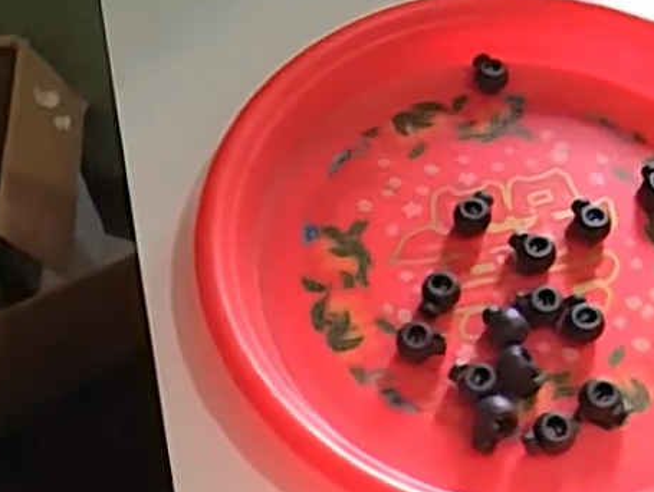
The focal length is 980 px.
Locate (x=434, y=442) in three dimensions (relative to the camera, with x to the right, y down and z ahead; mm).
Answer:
(40, 74, 367)

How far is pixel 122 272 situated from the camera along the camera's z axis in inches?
28.26

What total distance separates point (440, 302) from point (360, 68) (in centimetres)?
12.5

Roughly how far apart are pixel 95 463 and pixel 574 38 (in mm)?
569

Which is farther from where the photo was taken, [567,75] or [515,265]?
[567,75]

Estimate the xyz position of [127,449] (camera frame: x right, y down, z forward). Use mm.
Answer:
(-167, 170, 833)

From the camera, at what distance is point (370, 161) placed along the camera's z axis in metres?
0.440

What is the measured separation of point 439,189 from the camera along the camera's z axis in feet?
1.410

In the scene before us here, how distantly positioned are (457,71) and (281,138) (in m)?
0.093

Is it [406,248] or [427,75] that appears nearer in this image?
[406,248]

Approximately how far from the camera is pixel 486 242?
1.344 ft

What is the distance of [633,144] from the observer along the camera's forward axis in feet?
1.449

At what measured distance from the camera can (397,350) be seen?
383mm

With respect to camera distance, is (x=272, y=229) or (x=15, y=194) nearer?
(x=272, y=229)

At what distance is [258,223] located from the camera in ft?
1.362

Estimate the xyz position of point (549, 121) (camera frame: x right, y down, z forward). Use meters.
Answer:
(0.102, -0.057, 0.444)

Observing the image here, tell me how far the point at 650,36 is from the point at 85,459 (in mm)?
598

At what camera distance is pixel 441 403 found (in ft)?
1.224

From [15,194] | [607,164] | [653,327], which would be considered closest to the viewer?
[653,327]

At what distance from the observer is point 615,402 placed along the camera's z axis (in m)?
0.357

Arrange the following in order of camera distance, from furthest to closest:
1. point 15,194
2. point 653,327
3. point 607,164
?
point 15,194
point 607,164
point 653,327

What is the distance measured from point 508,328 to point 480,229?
0.054 metres

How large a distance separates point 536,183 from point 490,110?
4.7 centimetres
